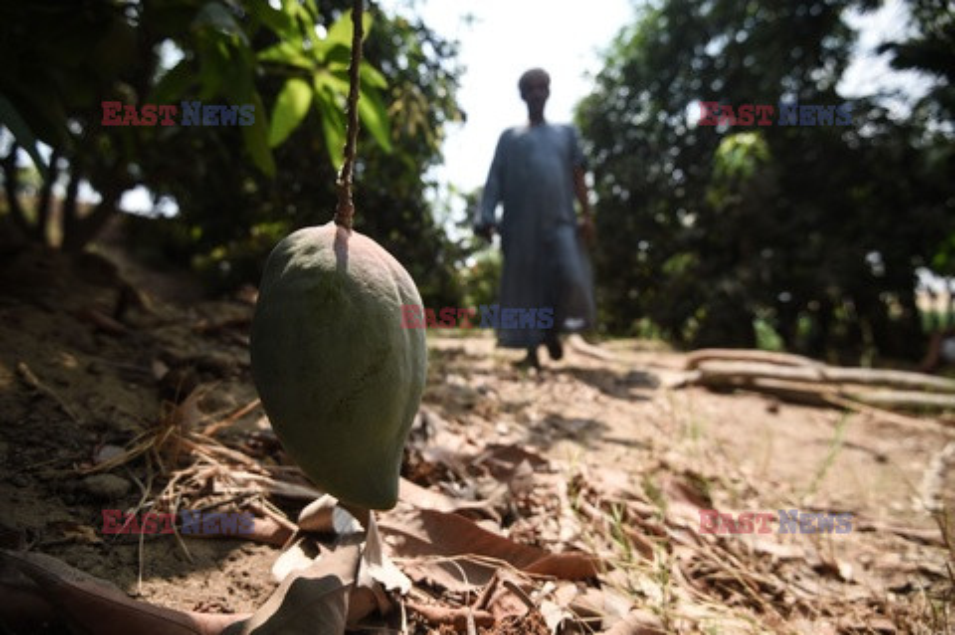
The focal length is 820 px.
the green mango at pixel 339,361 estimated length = 4.9 inches
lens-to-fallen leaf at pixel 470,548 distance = 18.3 inches
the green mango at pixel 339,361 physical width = 3.0 inches
